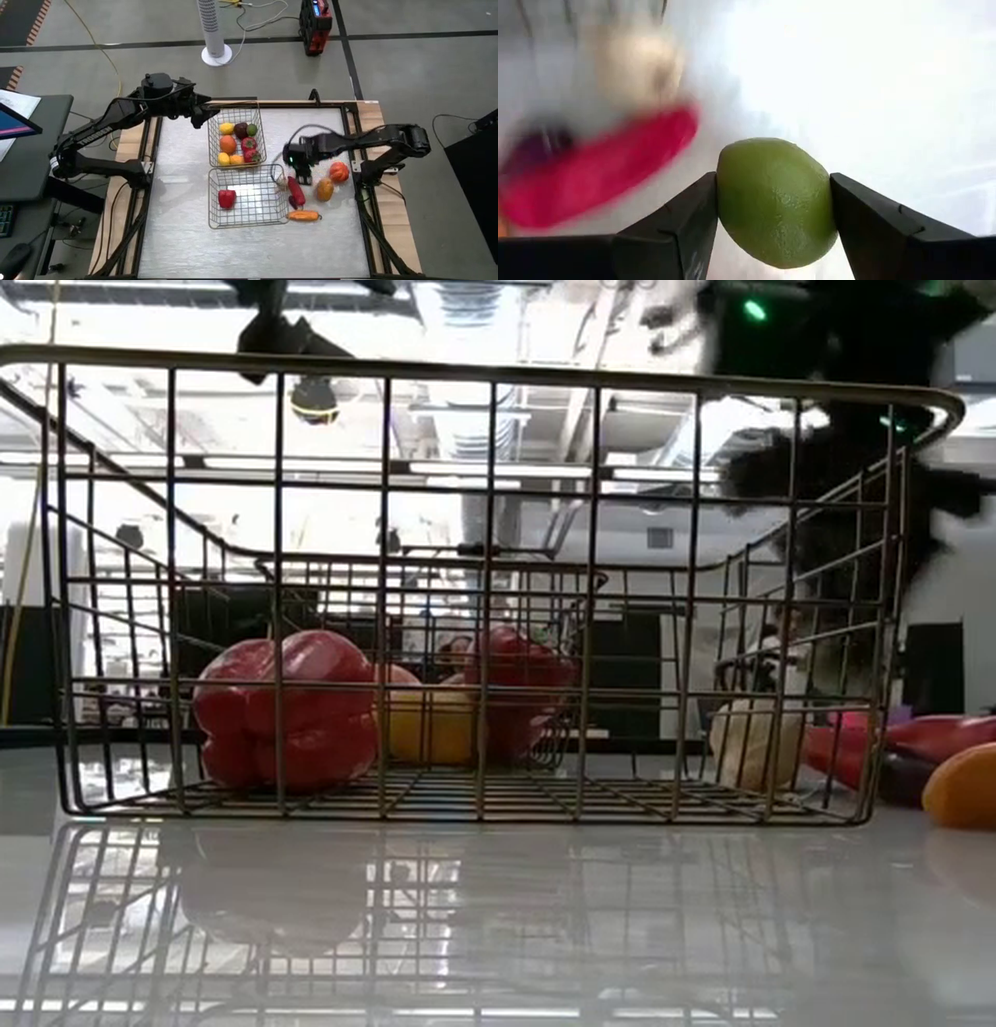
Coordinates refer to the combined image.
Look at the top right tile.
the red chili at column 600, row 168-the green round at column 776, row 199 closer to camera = the green round
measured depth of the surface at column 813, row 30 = 174 millimeters
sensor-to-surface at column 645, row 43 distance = 159 millimeters
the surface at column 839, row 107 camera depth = 188 millimeters
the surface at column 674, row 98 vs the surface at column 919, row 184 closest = the surface at column 674, row 98
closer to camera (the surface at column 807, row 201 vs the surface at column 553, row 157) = the surface at column 807, row 201
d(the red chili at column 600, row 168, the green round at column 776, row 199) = 108 millimeters
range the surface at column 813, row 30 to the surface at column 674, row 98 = 106 millimeters
